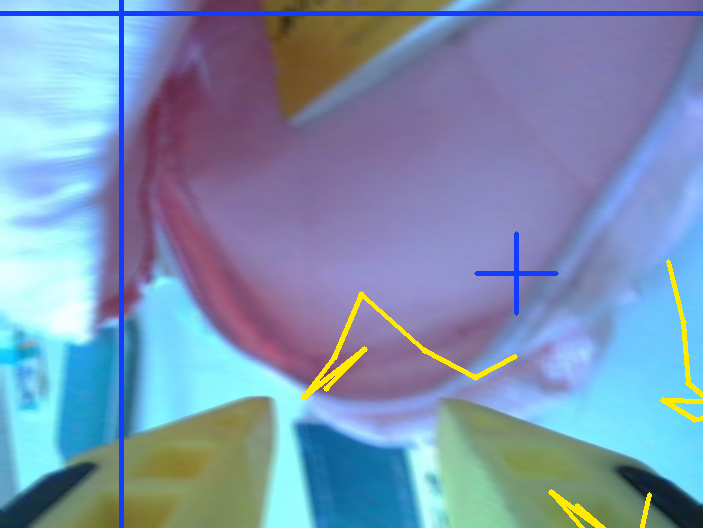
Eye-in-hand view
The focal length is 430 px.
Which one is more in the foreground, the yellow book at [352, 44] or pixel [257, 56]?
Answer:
The yellow book at [352, 44]
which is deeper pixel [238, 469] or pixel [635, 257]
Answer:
Pixel [635, 257]
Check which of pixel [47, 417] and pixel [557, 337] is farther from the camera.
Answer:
Pixel [47, 417]
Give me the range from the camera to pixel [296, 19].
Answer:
9.6 inches
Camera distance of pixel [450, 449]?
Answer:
3.2 inches
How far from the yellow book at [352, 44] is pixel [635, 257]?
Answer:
6.6 inches
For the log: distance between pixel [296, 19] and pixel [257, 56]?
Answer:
1.6 inches
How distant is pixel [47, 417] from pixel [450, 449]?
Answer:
25.6 inches
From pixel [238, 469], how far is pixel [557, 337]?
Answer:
6.7 inches
